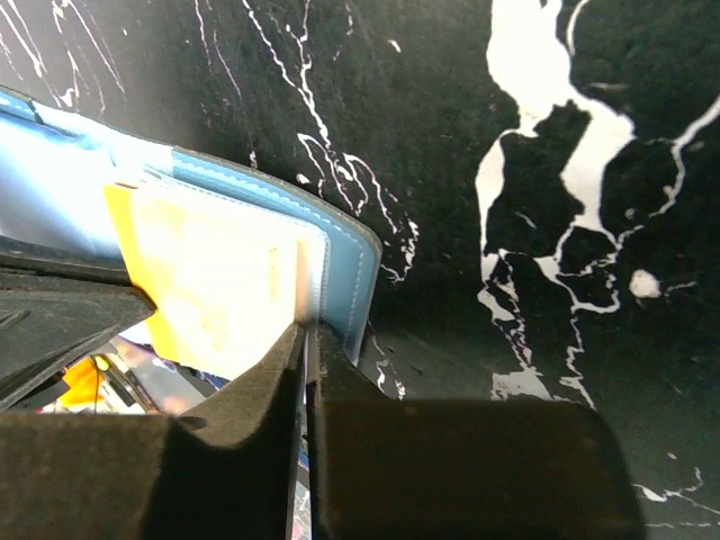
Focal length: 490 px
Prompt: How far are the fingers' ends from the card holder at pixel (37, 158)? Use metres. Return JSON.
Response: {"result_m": 0.092}

